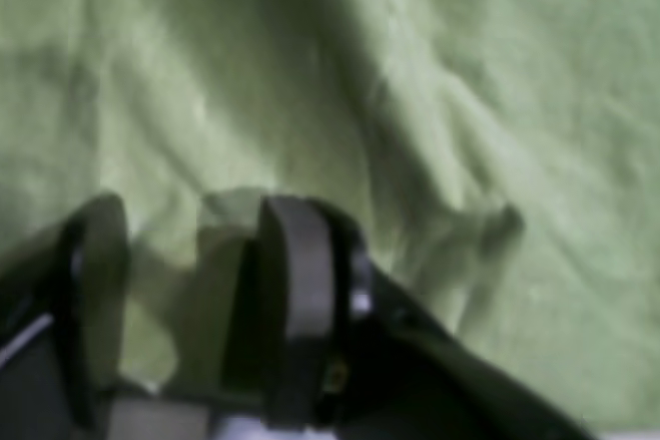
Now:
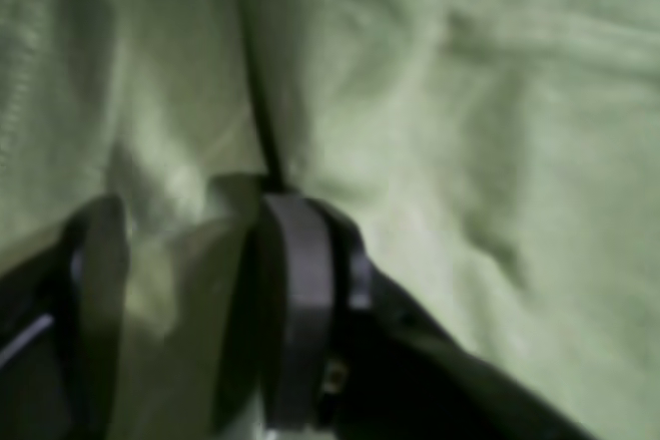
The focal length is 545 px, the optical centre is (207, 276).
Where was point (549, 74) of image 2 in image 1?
out of view
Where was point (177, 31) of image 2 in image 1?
out of view
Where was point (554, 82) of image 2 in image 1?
out of view
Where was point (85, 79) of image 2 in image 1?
out of view
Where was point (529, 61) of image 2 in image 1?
out of view
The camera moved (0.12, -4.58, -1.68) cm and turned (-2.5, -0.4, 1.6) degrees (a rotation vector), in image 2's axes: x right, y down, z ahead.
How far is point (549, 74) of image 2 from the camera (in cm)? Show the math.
Same point in image 1: out of view, so can't triangulate
Depth ≈ 12.7 cm
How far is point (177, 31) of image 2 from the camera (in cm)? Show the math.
Same point in image 1: out of view, so can't triangulate
Depth ≈ 11.9 cm
